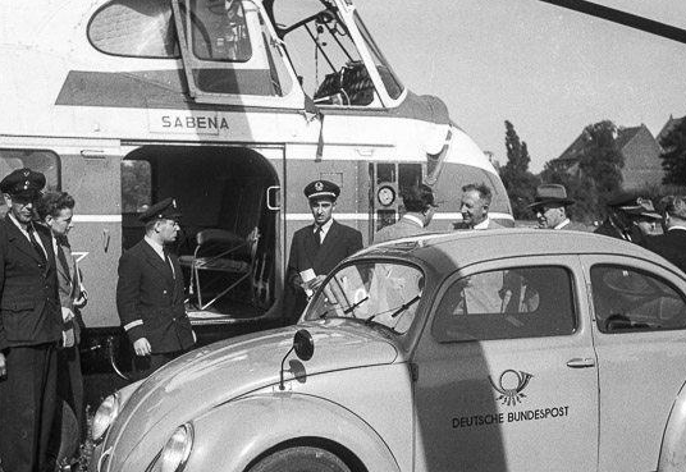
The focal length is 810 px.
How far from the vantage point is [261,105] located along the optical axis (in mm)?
7104

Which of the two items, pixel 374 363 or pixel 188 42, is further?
pixel 188 42

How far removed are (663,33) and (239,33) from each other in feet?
11.3

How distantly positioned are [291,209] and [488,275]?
117 inches

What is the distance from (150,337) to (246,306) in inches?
95.0

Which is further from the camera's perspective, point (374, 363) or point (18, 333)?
point (18, 333)

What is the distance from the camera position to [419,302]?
4348 mm

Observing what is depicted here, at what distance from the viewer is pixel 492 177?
27.1ft

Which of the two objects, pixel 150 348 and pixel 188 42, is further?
pixel 188 42

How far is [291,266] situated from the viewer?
688 centimetres

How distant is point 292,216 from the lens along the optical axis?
23.6 feet

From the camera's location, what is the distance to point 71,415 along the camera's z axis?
5573 millimetres

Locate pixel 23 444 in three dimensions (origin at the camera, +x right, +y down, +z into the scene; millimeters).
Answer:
(-2002, 1307, 4993)

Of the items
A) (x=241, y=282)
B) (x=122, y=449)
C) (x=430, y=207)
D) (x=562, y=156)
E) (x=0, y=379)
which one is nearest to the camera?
(x=122, y=449)

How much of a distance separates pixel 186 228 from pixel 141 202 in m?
1.93

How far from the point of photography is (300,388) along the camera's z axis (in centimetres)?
390

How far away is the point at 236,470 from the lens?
3572 mm

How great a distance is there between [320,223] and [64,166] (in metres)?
2.09

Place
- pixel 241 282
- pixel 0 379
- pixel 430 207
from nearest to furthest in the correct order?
1. pixel 0 379
2. pixel 430 207
3. pixel 241 282

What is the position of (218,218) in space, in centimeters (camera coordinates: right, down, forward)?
(-137, -20, 887)

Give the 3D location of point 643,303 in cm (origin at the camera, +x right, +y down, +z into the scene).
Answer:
(176, 40, 483)

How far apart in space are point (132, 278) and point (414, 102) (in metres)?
3.51

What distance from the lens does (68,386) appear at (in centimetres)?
567
